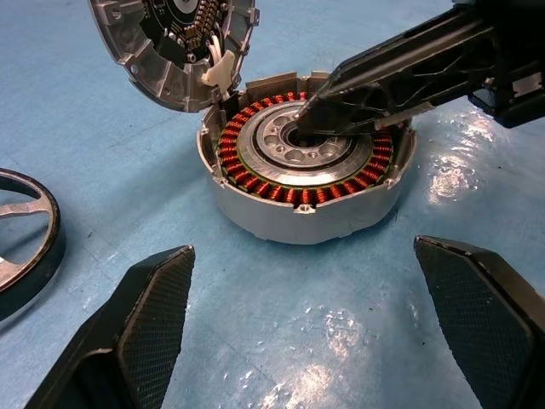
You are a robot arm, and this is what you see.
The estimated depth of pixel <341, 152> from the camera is 14.0 cm.
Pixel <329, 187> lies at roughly 13.1 cm from the camera.
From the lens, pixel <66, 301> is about 13.6 cm away.
